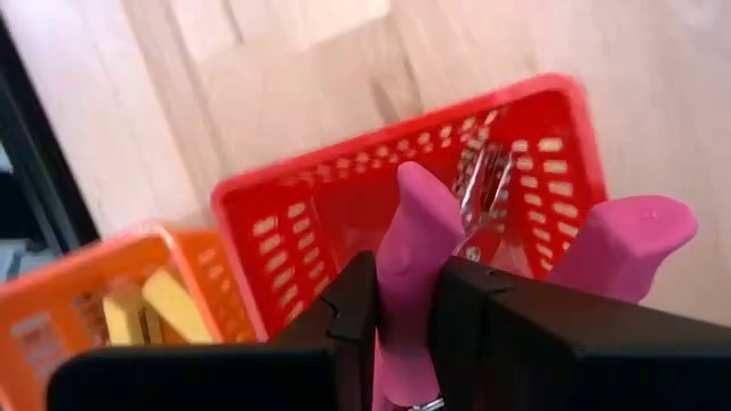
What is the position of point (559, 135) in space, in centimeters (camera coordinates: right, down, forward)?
(5.7, -2.0, 10.7)

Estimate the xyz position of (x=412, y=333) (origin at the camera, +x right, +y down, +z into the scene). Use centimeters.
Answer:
(1.1, 3.1, 8.7)

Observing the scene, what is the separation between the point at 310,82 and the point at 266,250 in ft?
0.259

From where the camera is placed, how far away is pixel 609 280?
80mm

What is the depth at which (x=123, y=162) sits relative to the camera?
0.191m

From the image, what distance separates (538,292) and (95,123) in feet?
0.716

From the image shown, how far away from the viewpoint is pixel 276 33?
0.538 ft

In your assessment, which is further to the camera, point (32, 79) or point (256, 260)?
point (32, 79)

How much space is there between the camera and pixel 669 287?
6.00 inches

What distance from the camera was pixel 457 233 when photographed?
0.078 meters

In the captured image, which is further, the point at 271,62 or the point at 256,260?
the point at 271,62

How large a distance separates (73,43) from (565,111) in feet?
0.734

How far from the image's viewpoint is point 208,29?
0.169 meters

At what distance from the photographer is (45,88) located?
192 millimetres

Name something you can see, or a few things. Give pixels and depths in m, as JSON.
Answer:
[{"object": "red tray", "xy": [298, 211], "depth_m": 0.159}, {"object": "orange tray", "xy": [57, 298], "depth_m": 0.176}, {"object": "pliers", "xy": [439, 228], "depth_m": 0.078}]

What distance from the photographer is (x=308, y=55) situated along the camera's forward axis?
16.3 cm

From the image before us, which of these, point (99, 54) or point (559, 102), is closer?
point (559, 102)

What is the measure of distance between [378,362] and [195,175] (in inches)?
5.41
